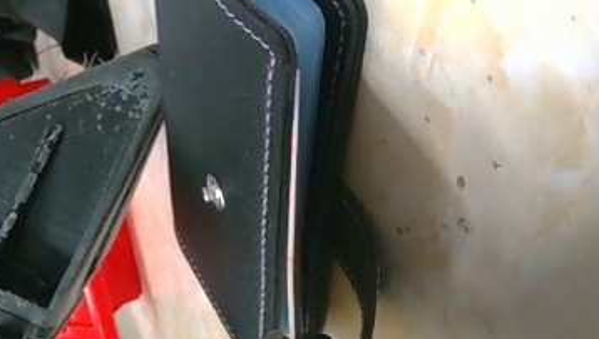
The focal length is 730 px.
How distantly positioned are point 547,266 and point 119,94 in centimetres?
14.1

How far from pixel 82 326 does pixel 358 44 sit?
1.081 ft

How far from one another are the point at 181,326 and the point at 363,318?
0.225m

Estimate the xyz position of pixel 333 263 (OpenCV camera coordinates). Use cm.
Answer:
(0.8, 2.2, 16.6)

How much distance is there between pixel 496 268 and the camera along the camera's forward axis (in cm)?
11.6

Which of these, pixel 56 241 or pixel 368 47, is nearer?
pixel 368 47

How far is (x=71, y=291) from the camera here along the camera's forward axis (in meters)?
0.210

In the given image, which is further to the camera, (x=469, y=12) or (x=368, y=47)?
(x=368, y=47)

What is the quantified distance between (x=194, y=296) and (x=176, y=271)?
2.3 centimetres

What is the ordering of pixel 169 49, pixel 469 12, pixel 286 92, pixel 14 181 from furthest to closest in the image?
pixel 14 181
pixel 169 49
pixel 286 92
pixel 469 12

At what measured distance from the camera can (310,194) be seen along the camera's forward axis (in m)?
0.147

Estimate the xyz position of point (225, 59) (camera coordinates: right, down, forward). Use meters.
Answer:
(-0.015, -0.022, 0.149)

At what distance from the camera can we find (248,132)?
0.484 feet

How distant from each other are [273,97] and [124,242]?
12.10 inches

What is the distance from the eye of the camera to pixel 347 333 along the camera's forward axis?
173mm

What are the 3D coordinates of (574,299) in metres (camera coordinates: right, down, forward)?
(0.040, 0.019, 0.101)

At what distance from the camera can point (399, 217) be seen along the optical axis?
5.54 inches

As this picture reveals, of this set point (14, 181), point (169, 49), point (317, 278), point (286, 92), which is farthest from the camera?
point (14, 181)

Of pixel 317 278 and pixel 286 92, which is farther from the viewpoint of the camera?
pixel 317 278

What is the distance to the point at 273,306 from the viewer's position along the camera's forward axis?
0.160 meters

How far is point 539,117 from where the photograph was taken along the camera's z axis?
0.100m

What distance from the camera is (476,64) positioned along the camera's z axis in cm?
10.9
